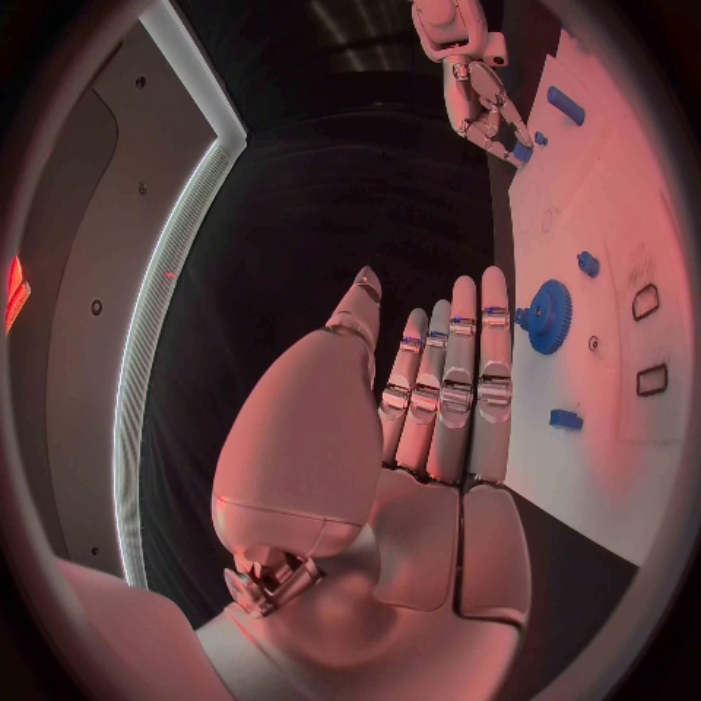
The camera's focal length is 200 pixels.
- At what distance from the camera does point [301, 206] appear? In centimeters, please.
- 81.4 centimeters
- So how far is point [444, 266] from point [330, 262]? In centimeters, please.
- 42.2 centimeters
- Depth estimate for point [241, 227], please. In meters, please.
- 0.911 meters
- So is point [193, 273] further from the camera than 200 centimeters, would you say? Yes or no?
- No
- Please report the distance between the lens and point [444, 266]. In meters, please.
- 0.633 meters
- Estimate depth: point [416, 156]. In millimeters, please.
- 702 millimeters
